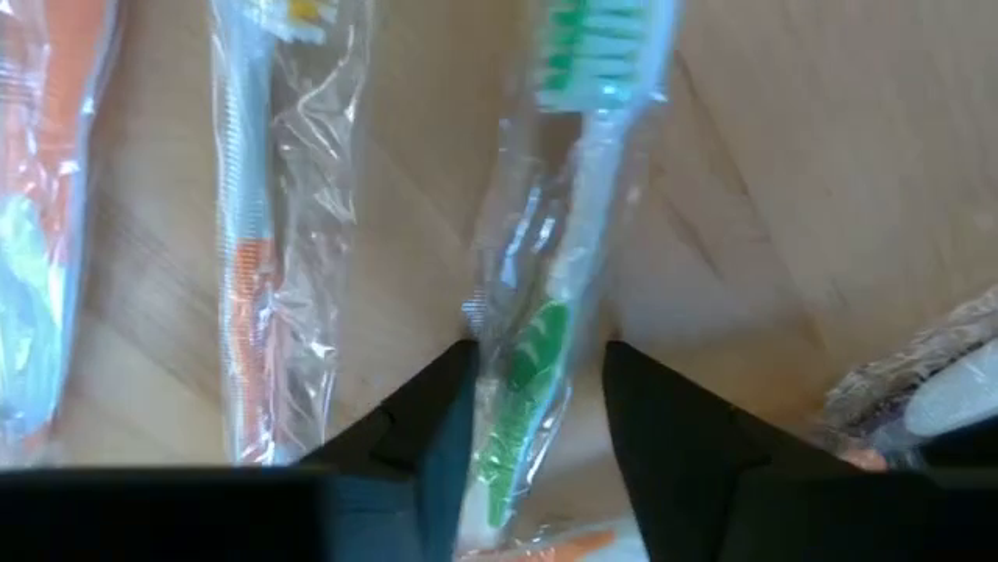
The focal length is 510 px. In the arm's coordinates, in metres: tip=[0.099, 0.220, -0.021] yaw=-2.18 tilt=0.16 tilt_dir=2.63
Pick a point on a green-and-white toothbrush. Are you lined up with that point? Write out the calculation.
Green-and-white toothbrush: at (585, 141)
Spot straight below the gripper: (545, 364)
Error right in the image ~ 0.003 m
Error up in the image ~ 0.050 m
Image right, in the arm's axes = (cos(yaw), sin(yaw)) = (cos(-2.18), sin(-2.18)) = (-0.572, -0.820)
Image up, in the arm's axes = (-sin(yaw), cos(yaw)) = (0.820, -0.572)
Move = error right * image right + error up * image up = 0.003 * (-0.572, -0.820) + 0.050 * (0.820, -0.572) = (0.039, -0.031) m
New position = tip + move = (0.099, 0.220) + (0.039, -0.031) = (0.138, 0.189) m
Length of the move = sqrt(0.039**2 + (-0.031)**2) = 0.050 m
Lined up (within 0.02 m)? 0.050 >= 0.02, so no
